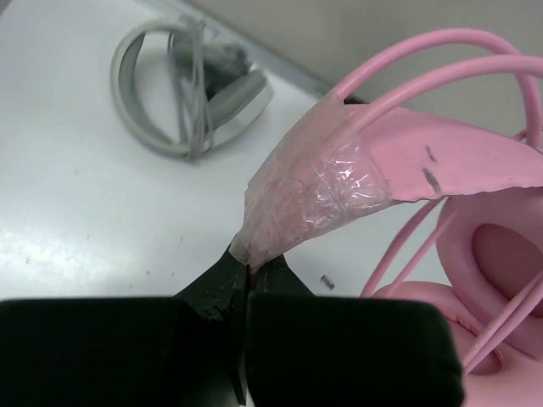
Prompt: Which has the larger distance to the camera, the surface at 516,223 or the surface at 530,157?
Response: the surface at 516,223

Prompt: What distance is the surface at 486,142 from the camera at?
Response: 4.4 inches

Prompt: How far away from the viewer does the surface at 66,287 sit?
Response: 15.0 inches

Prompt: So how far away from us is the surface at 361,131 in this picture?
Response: 4.1 inches

